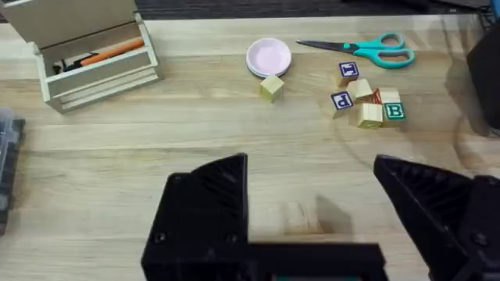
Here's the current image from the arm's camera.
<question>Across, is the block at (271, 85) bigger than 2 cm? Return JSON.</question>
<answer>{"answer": true}</answer>
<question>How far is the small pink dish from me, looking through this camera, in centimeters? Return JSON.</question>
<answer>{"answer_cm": 52.7}</answer>
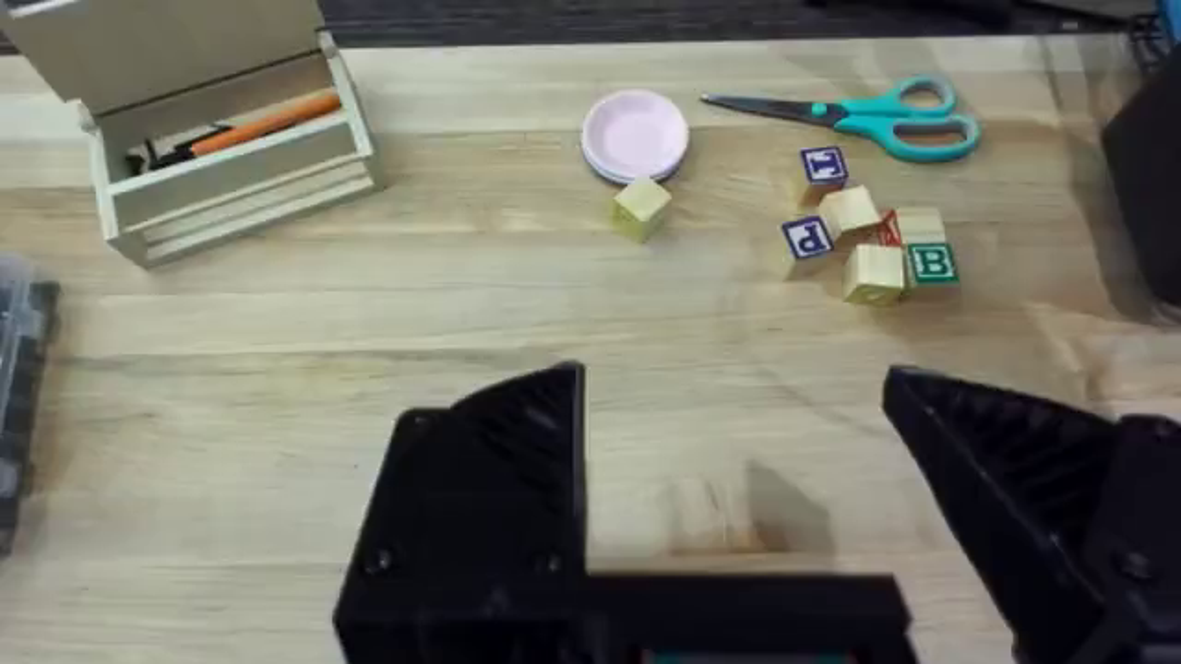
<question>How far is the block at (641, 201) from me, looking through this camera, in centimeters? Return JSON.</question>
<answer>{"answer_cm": 47.2}</answer>
